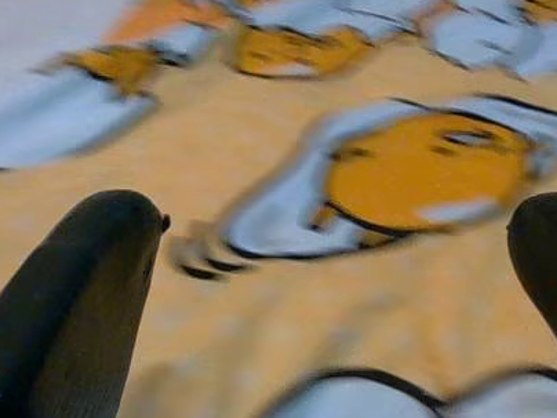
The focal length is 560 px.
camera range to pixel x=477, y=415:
254 mm
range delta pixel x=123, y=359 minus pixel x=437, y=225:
-233 mm
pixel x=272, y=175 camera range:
354 mm
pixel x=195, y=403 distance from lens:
257 mm
